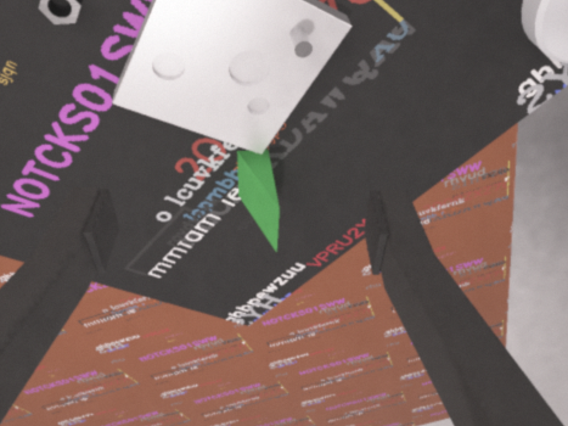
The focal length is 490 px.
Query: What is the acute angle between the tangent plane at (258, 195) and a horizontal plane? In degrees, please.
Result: 69
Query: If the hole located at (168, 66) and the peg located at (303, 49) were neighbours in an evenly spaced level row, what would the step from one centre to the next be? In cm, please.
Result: 8.0
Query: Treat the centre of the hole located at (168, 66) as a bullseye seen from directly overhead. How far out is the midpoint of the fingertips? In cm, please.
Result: 5.2
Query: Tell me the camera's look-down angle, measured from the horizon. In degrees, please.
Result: 40
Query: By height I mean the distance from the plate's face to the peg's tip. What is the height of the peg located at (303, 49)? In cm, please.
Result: 1.8
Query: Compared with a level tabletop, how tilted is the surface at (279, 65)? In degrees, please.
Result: 0
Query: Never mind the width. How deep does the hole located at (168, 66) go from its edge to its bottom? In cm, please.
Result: 0.4
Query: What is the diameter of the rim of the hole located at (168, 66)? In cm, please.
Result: 2.0
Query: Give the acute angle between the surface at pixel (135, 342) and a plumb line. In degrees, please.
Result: 90
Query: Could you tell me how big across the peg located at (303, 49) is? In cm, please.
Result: 1.1
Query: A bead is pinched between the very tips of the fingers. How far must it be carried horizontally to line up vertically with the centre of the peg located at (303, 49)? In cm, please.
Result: 5.3
